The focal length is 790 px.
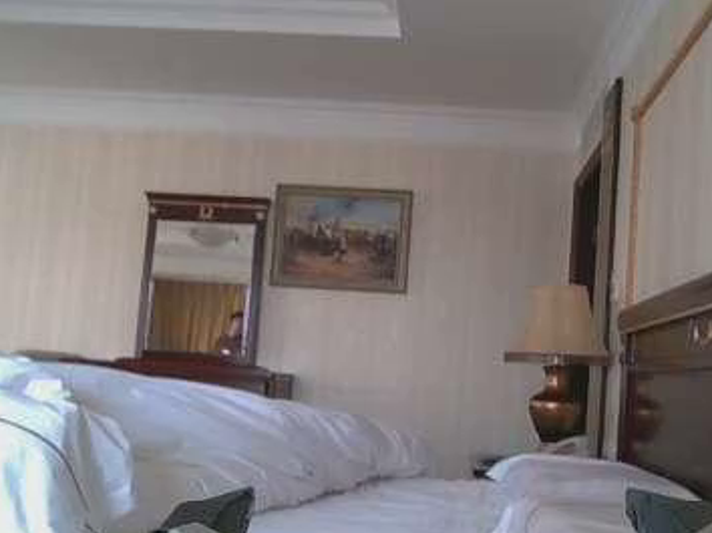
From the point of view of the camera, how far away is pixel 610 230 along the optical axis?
327.8 cm

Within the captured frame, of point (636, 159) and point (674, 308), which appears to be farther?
point (636, 159)

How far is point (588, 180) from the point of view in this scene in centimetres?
408.5

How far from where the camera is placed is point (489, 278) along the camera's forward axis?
4.449m

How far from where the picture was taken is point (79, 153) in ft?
15.875

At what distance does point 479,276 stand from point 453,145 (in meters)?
0.775

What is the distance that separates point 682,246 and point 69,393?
1.701 m

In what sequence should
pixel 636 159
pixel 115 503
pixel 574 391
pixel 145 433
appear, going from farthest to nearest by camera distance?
1. pixel 574 391
2. pixel 636 159
3. pixel 145 433
4. pixel 115 503

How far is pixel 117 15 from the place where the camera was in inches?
151.77

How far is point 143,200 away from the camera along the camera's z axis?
475.6 cm

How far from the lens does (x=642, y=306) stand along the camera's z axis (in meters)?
2.383

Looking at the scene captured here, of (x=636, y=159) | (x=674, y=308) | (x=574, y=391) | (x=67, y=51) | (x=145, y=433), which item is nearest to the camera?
(x=145, y=433)

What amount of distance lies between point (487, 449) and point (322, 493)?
8.169ft

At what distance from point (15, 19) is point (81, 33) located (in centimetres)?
29.6

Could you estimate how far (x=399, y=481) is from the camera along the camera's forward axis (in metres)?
2.293

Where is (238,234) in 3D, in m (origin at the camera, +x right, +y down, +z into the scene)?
(-0.671, -0.179, 4.615)

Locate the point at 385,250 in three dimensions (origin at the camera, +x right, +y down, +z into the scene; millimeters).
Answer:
(171, -87, 4540)

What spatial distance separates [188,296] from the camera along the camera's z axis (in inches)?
181.15

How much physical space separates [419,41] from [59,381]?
281.6cm

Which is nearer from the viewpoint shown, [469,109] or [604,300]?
[604,300]

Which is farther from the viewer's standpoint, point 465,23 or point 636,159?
point 465,23

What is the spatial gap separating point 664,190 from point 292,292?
2.502m

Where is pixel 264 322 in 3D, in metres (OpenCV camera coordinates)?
(-0.521, 0.329, 4.568)
